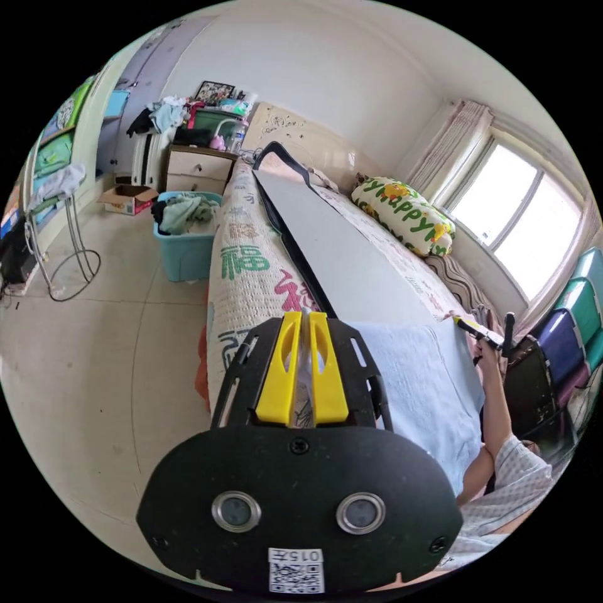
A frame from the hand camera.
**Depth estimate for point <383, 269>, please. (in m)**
0.571 m

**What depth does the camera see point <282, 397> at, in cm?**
6.6 cm

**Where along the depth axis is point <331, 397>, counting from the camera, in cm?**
6.7 cm

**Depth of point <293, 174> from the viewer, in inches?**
48.3 in

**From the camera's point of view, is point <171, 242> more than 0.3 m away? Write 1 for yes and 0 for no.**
1

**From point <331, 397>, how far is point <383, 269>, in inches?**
23.5 in

